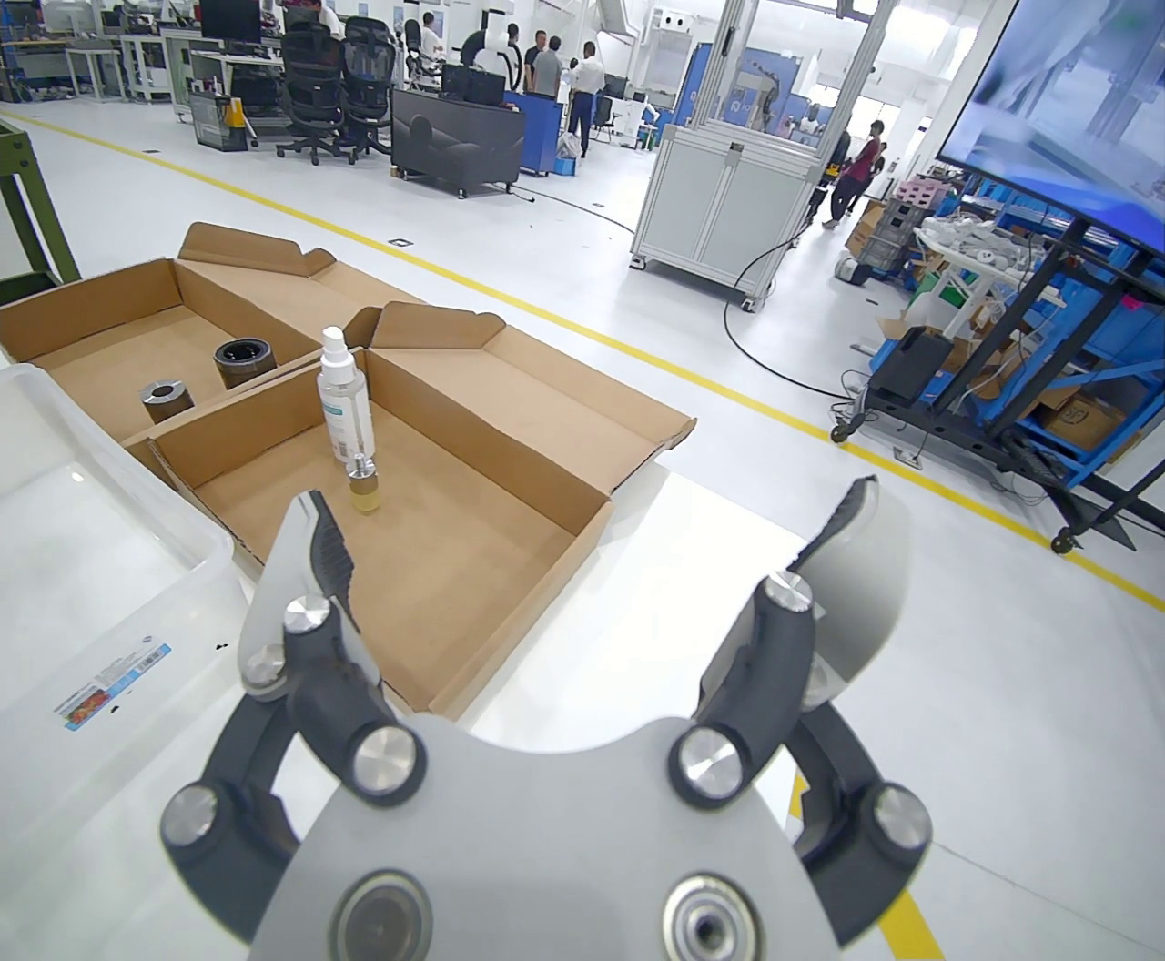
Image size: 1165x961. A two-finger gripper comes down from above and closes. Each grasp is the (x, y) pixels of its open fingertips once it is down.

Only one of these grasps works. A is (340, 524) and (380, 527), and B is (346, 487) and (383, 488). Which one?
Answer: B

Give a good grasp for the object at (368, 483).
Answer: [[341, 484], [389, 488]]

